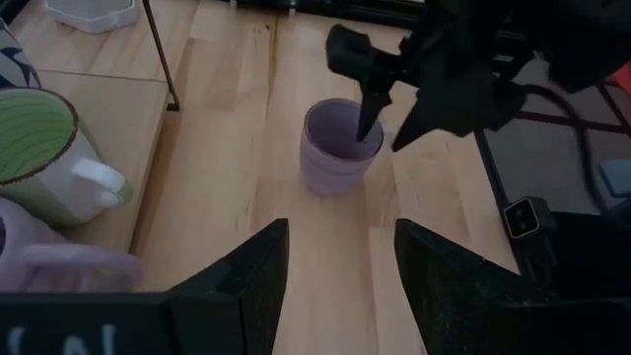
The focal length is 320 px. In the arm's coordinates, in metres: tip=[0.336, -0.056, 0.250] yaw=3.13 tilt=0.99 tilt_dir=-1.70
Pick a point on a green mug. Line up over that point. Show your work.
Green mug: pixel (57, 180)
Spot straight below the gripper: (285, 350)
Error right in the picture: about -0.181 m
Error up in the picture: about 0.085 m
Picture right, in the arm's axes = (cos(yaw), sin(yaw)) = (cos(3.13), sin(3.13)) = (-1.000, 0.012)
Picture up, in the arm's axes = (-sin(yaw), cos(yaw)) = (-0.012, -1.000)
Move = error right * picture right + error up * picture up = -0.181 * (-1.000, 0.012) + 0.085 * (-0.012, -1.000) = (0.180, -0.087) m
New position = tip + move = (0.336, -0.056) + (0.180, -0.087) = (0.516, -0.143) m
Distance to move = sqrt(0.180^2 + (-0.087)^2) = 0.200 m
Lined up before moving (within 0.02 m)? 0.200 >= 0.02, so no
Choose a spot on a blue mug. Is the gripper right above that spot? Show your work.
Blue mug: pixel (18, 74)
Spot straight below the gripper: (285, 350)
Error right in the picture: about -0.271 m
Error up in the picture: about 0.205 m
Picture right, in the arm's axes = (cos(yaw), sin(yaw)) = (cos(3.13), sin(3.13)) = (-1.000, 0.012)
Picture up, in the arm's axes = (-sin(yaw), cos(yaw)) = (-0.012, -1.000)
Move = error right * picture right + error up * picture up = -0.271 * (-1.000, 0.012) + 0.205 * (-0.012, -1.000) = (0.269, -0.208) m
New position = tip + move = (0.336, -0.056) + (0.269, -0.208) = (0.605, -0.264) m
Distance to move = sqrt(0.269^2 + (-0.208)^2) = 0.340 m
Lined up (within 0.02 m)? 0.340 >= 0.02, so no
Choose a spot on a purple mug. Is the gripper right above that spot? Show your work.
Purple mug: pixel (333, 118)
Spot straight below the gripper: (285, 350)
Error right in the picture: about 0.035 m
Error up in the picture: about 0.230 m
Picture right, in the arm's axes = (cos(yaw), sin(yaw)) = (cos(3.13), sin(3.13)) = (-1.000, 0.012)
Picture up, in the arm's axes = (-sin(yaw), cos(yaw)) = (-0.012, -1.000)
Move = error right * picture right + error up * picture up = 0.035 * (-1.000, 0.012) + 0.230 * (-0.012, -1.000) = (-0.038, -0.230) m
New position = tip + move = (0.336, -0.056) + (-0.038, -0.230) = (0.298, -0.286) m
Distance to move = sqrt((-0.038)^2 + (-0.230)^2) = 0.233 m
Lined up (within 0.02 m)? 0.233 >= 0.02, so no
